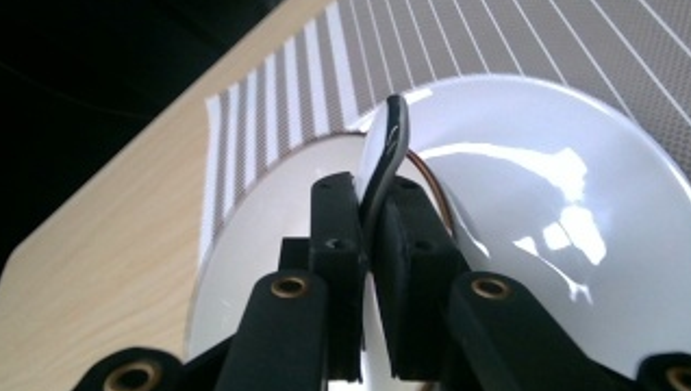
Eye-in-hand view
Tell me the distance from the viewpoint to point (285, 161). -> Along the camera's viewing axis, point (285, 161) is 184 millimeters out.
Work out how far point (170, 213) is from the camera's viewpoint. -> From where the picture was taken, point (170, 213) is about 382 millimeters away.
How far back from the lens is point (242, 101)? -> The distance between the lens and point (242, 101) is 384 millimeters.
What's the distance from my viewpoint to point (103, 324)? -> The distance between the lens and point (103, 324) is 382 millimeters.
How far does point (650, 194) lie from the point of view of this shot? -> Point (650, 194) sits 155 millimeters from the camera.
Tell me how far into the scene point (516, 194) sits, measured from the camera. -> From the viewpoint of this photo, point (516, 194) is 189 millimeters away.
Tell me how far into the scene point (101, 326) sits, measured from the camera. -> The estimated depth of point (101, 326) from the camera is 381 millimeters.
